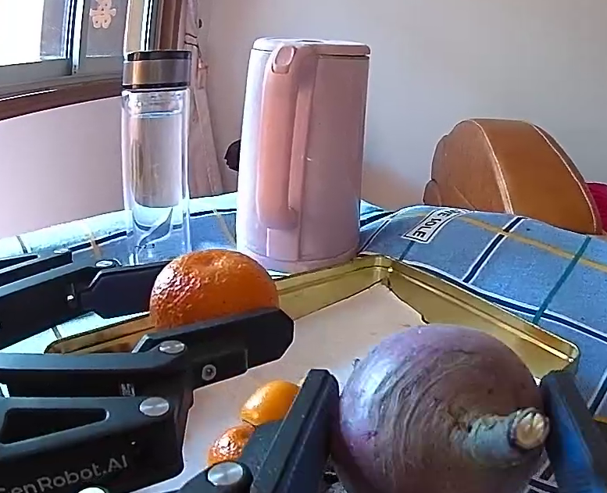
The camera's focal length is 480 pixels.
Q: Please tell me the depth of the purple root vegetable @ (x=442, y=430) as seen from the camera. [mm]
A: 84 millimetres
Q: Estimate the distance between the camera and the spot at pixel (x=521, y=331). [mm]
A: 301 millimetres
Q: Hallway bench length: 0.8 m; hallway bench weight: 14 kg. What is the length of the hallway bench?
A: The hallway bench is 0.8 m long.
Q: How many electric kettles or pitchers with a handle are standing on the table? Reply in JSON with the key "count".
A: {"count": 1}
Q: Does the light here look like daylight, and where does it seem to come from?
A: Yes, it looks like daylight coming from the window at the upper left.
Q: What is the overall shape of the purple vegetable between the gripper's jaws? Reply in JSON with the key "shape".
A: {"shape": "round"}
Q: Say the depth of the spot at pixel (x=130, y=333). [mm]
A: 294 millimetres
